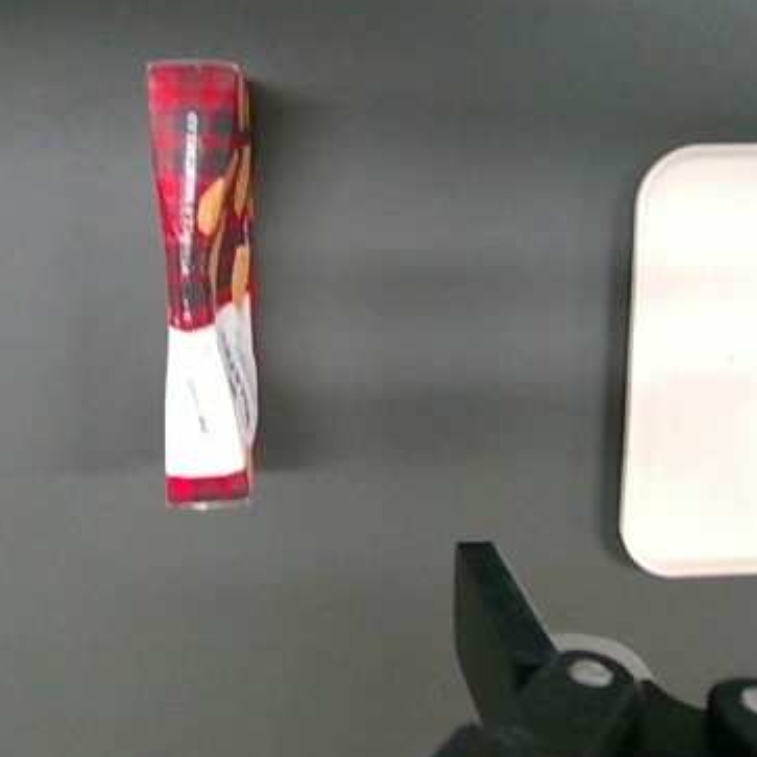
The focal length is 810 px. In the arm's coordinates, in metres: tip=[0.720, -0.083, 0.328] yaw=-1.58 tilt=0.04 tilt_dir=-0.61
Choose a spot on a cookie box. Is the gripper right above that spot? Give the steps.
Cookie box: pixel (208, 314)
Where the gripper would land: (233, 331)
Gap right in the picture: about -0.011 m
Gap up in the picture: about 0.014 m
Picture right, in the arm's axes = (cos(yaw), sin(yaw)) = (cos(-1.58), sin(-1.58)) = (-0.009, -1.000)
Picture up, in the arm's axes = (-sin(yaw), cos(yaw)) = (1.000, -0.009)
Move = gap right * picture right + gap up * picture up = -0.011 * (-0.009, -1.000) + 0.014 * (1.000, -0.009) = (0.014, 0.011) m
New position = tip + move = (0.720, -0.083) + (0.014, 0.011) = (0.734, -0.072) m
Distance to move = sqrt(0.014^2 + 0.011^2) = 0.018 m
Lined up (within 0.02 m)? 0.018 < 0.02, so yes
